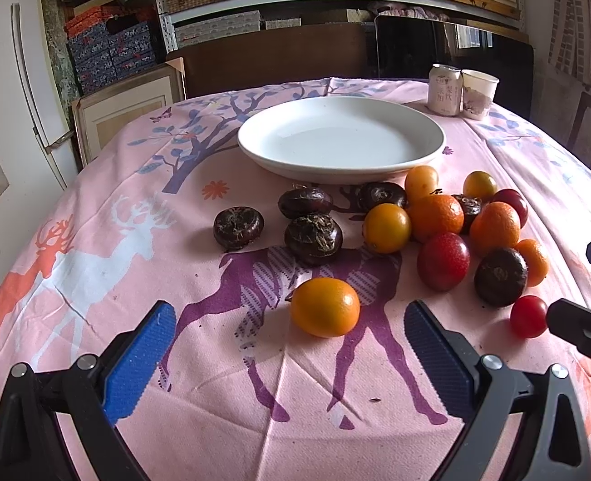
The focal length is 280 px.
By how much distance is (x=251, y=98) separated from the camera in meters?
0.532

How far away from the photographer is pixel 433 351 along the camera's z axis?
0.281 feet

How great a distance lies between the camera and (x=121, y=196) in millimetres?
300

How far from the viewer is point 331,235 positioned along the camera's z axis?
0.661 feet

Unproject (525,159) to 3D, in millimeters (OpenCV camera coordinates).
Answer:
(335, -111, 289)

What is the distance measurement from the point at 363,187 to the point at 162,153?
1.051ft

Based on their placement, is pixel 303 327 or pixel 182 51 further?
pixel 182 51

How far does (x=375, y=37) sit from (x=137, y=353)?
4.267 ft

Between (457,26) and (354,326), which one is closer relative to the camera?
(354,326)

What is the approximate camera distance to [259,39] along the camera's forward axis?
3.155ft

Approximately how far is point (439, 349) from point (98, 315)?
0.764 feet

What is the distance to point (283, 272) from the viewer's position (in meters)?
0.206

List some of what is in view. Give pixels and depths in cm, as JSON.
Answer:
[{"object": "lone orange", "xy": [326, 306], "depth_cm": 15.0}, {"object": "desk", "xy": [88, 289], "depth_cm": 19.8}]

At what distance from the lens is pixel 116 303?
7.48 inches

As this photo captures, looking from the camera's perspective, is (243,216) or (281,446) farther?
(243,216)

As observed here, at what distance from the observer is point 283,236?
0.766 ft

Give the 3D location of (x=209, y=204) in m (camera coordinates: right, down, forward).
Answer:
(-0.088, -0.036, 0.277)

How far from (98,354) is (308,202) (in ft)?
0.659
